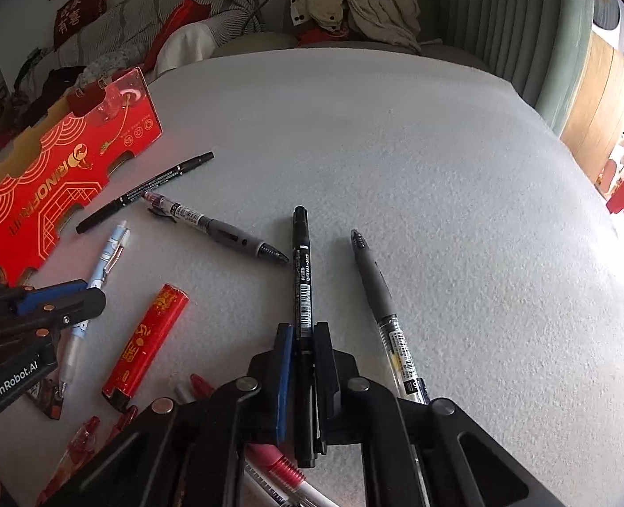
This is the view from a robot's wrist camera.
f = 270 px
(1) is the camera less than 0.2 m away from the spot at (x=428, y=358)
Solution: yes
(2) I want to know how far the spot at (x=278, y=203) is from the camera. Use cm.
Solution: 17.9 cm
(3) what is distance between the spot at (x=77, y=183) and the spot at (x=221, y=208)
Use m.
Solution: 0.159 m
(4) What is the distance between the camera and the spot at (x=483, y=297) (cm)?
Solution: 13.4 cm
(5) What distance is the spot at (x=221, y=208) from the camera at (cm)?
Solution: 18.1 cm
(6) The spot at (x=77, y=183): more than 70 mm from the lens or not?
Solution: yes
